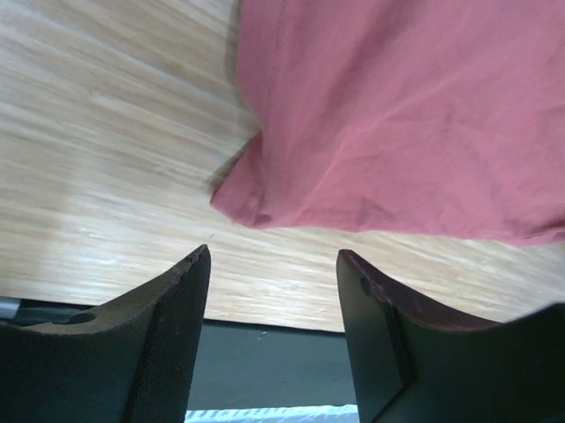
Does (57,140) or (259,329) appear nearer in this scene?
(57,140)

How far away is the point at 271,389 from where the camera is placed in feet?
1.04

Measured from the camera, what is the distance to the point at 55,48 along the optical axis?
12.2 centimetres

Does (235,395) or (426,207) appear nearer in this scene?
(426,207)

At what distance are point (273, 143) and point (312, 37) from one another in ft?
0.17

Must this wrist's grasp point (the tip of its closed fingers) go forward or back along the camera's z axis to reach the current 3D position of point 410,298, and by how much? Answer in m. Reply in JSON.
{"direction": "back", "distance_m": 0.058}

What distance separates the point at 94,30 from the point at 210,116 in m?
0.05

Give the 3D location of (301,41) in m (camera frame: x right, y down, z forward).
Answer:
(0.008, -0.073, 0.146)

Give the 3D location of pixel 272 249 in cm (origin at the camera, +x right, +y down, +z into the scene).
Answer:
(-0.7, 2.3, 21.6)

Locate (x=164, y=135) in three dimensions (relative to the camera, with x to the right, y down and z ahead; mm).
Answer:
(-53, -35, 153)

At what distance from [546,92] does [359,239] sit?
0.470ft

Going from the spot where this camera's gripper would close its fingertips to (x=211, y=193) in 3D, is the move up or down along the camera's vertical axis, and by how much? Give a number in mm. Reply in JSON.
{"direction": "up", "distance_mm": 28}

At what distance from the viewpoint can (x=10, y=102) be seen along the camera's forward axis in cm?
12.8

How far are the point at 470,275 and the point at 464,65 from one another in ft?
0.67

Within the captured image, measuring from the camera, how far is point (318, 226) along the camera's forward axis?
215 millimetres

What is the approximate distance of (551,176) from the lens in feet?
0.84

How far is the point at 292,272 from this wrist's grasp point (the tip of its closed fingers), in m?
0.09

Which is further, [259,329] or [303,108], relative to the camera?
[259,329]

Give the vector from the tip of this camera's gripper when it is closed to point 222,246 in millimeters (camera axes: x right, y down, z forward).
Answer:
(-32, 1, 52)

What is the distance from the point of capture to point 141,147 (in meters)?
0.15

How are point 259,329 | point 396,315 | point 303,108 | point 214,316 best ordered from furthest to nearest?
point 259,329
point 214,316
point 303,108
point 396,315

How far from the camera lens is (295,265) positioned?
0.758 feet

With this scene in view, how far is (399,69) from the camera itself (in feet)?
0.55

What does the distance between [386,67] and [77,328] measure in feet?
0.53

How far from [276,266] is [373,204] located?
0.242ft

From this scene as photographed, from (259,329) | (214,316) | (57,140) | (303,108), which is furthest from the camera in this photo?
(259,329)

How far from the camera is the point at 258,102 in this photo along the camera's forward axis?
15.7cm
